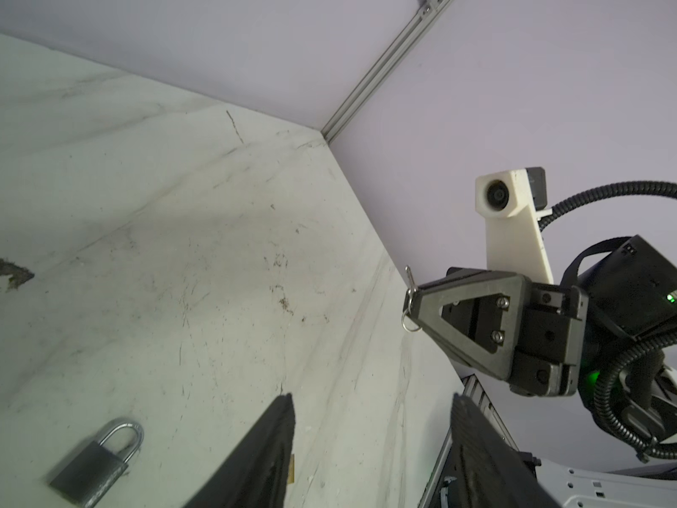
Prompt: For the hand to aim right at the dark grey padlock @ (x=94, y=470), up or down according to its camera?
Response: down

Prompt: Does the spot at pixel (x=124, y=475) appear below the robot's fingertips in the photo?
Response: yes

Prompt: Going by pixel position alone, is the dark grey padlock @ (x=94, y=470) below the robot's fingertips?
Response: yes

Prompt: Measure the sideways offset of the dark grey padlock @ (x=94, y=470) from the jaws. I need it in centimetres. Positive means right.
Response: -20.2

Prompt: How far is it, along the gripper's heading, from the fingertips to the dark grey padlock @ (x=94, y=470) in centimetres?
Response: 5.8

